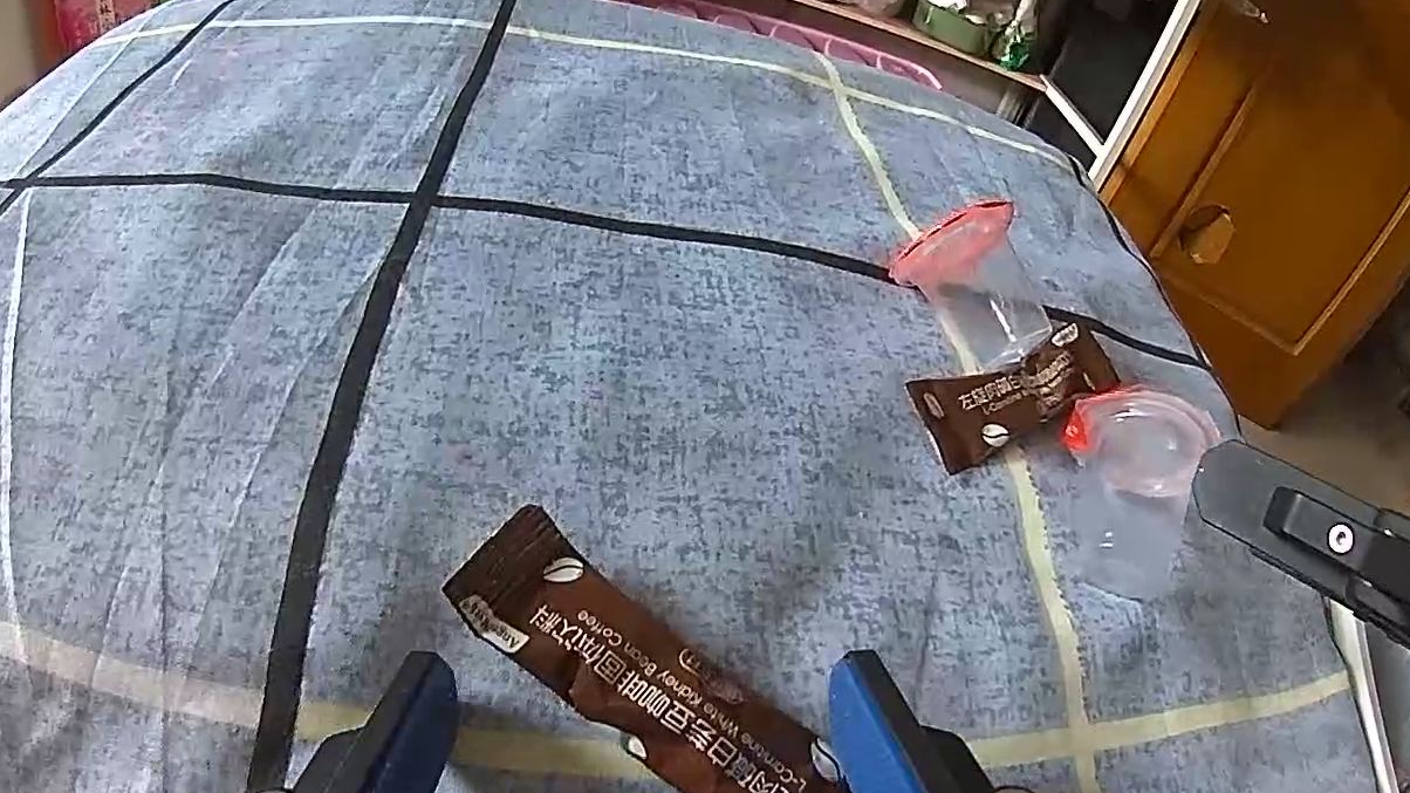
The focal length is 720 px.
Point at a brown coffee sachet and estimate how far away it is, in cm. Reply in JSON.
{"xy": [528, 594], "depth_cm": 12.8}
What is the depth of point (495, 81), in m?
0.258
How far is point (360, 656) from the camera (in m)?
0.120
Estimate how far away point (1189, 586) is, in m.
0.168
